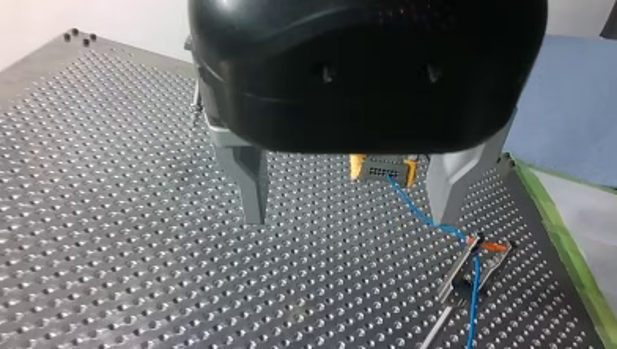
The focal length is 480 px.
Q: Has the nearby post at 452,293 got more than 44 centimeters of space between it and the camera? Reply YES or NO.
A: NO.
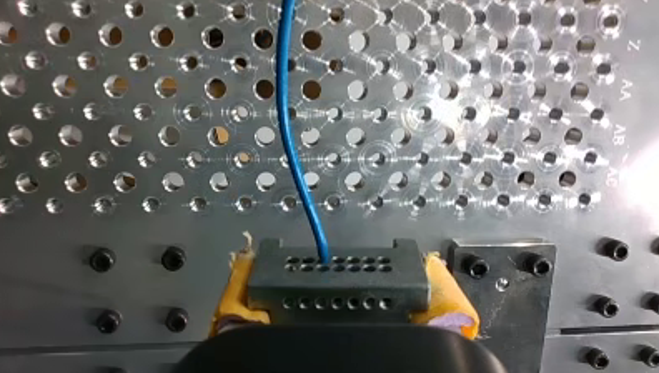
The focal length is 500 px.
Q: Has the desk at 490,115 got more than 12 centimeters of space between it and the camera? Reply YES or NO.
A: YES.
